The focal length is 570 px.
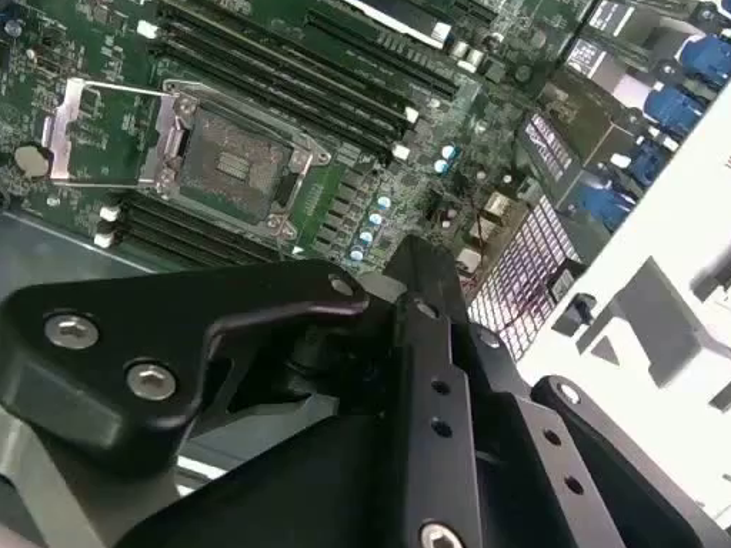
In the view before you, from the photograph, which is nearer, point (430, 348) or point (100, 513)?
point (100, 513)

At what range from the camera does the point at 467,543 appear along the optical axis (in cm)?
6.3

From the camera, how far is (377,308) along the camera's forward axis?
122mm

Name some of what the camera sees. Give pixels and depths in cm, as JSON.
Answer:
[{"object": "socket", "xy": [229, 159], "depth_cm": 34.8}]

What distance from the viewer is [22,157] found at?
354mm

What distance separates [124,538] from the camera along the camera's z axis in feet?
0.188

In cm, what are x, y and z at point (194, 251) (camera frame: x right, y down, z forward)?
(-11.4, -1.5, 38.3)

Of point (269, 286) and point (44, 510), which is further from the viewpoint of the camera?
point (269, 286)

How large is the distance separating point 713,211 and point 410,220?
196 mm

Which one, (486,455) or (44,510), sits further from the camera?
(486,455)

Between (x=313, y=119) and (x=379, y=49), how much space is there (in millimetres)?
54

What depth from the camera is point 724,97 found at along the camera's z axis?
17.2 cm

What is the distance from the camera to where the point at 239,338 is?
91mm

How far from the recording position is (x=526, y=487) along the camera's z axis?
8.2 centimetres

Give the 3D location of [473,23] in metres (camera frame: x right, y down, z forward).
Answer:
(0.057, -0.133, 0.302)

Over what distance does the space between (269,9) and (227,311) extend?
0.267 m

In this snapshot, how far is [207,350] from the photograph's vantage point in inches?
3.17

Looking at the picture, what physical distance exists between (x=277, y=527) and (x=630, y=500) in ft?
0.210
